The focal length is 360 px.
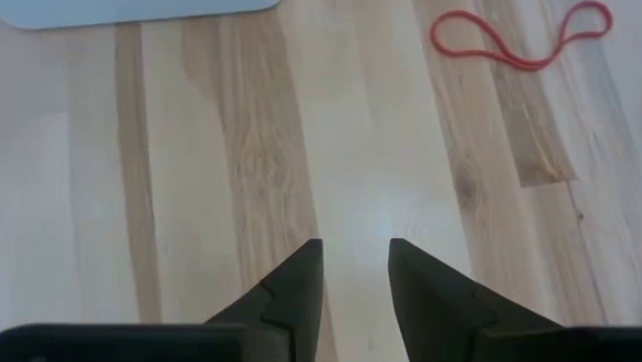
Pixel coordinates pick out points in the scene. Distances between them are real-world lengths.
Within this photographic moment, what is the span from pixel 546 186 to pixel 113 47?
0.932ft

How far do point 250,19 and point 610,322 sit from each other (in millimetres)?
292

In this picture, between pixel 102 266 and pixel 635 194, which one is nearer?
pixel 102 266

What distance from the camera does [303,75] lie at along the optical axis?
0.23 metres

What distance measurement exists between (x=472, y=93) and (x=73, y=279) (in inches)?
10.29

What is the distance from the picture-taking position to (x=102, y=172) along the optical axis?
0.20 meters

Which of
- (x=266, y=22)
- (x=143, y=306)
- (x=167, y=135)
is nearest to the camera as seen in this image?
(x=143, y=306)

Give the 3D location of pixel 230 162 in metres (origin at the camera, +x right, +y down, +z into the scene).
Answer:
(-0.053, -0.011, 0.211)

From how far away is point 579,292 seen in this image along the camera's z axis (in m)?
0.21

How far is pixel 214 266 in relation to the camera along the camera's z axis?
198mm

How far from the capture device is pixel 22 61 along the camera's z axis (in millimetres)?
213

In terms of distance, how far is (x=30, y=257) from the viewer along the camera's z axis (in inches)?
7.51

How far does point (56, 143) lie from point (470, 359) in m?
0.23

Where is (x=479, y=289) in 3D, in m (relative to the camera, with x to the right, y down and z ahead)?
(0.032, 0.022, 0.072)

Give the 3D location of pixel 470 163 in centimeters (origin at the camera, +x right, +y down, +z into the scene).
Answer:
(9.4, -1.1, 22.5)

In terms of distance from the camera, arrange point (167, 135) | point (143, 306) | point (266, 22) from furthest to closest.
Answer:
point (266, 22) → point (167, 135) → point (143, 306)

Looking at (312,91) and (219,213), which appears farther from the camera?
(312,91)

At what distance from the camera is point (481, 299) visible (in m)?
0.07

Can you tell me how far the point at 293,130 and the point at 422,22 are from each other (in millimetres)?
117

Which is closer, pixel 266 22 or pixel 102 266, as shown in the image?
pixel 102 266

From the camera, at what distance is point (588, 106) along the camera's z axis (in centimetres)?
24.1

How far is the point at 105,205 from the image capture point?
0.20m

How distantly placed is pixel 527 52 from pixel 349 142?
0.14m
